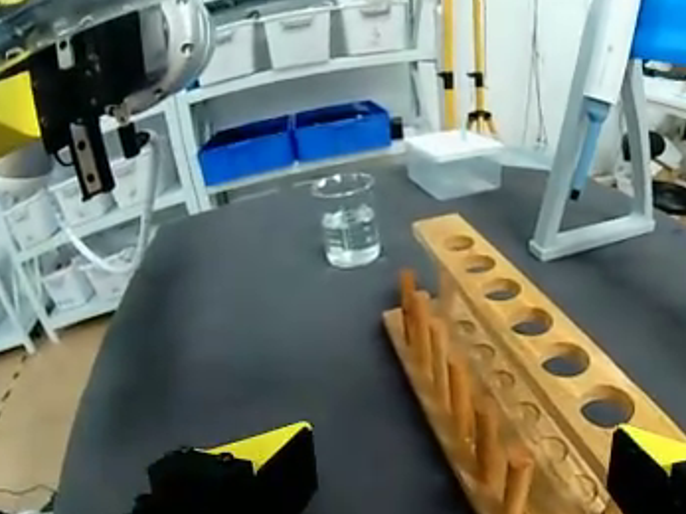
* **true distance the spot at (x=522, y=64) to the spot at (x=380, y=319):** 248 centimeters
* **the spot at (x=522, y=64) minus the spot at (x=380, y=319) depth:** 188 centimeters
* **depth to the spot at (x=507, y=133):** 242 centimeters
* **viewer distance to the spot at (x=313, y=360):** 32 centimeters
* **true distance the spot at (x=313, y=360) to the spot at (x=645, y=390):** 24 centimeters
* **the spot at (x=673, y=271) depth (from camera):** 31 centimeters
